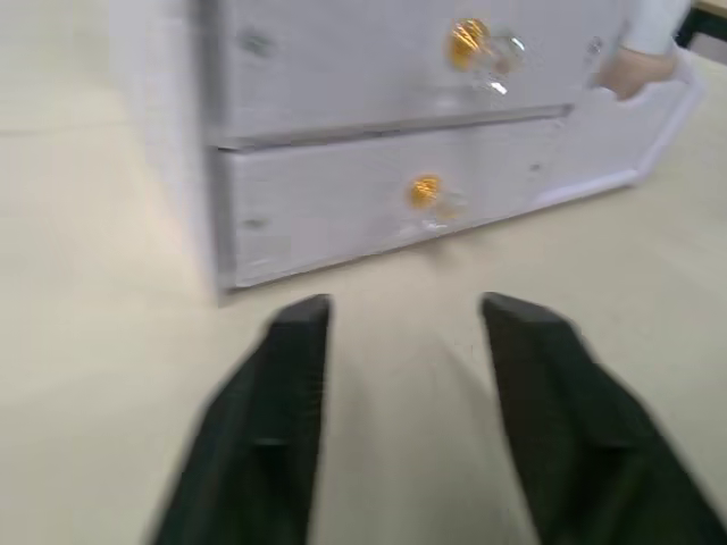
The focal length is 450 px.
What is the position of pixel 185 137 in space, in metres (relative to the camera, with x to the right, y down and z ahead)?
(-0.051, -0.038, 0.128)

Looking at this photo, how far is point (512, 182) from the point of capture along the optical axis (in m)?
0.193

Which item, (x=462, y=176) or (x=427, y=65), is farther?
(x=462, y=176)

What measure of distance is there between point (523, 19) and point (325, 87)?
0.222 ft

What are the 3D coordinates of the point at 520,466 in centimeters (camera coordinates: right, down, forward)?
(2.8, 3.5, 7.9)

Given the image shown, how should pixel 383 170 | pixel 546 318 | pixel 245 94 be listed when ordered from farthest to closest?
pixel 383 170, pixel 245 94, pixel 546 318

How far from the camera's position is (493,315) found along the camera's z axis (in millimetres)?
93

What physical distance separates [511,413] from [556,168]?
157mm

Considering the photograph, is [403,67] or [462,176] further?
[462,176]

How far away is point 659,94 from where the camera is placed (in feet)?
0.800

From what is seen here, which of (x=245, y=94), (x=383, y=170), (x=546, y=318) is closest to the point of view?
(x=546, y=318)

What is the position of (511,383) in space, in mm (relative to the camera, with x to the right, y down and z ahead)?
(27, 21, 83)

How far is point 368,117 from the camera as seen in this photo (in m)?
0.130

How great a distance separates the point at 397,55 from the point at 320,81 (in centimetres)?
2.3

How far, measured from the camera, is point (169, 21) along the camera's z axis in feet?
0.347

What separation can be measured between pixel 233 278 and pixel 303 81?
7.1 centimetres

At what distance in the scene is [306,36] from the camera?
0.106 m

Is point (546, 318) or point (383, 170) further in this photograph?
point (383, 170)

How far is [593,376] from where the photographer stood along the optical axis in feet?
0.217

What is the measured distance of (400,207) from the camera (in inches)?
6.53

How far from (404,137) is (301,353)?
0.308 feet

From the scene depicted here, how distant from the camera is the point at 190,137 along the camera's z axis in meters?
0.124

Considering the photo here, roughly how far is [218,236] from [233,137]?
35 millimetres
